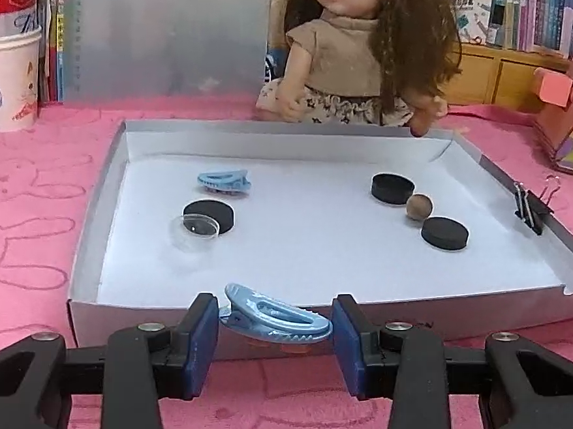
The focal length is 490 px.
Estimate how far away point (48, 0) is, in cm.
45.5
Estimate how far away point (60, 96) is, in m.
0.491
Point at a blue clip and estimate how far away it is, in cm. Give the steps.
Pixel: (275, 315)
Edges: (229, 305), (322, 341)
Size in pixels = √((322 - 229)² + (341 - 305)²) = 100 px
Physical size ≈ 3.3 cm
Depth = focal length · physical size / size in pixels = 490 · 3.3 / 100 = 16.2 cm
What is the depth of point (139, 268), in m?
0.270
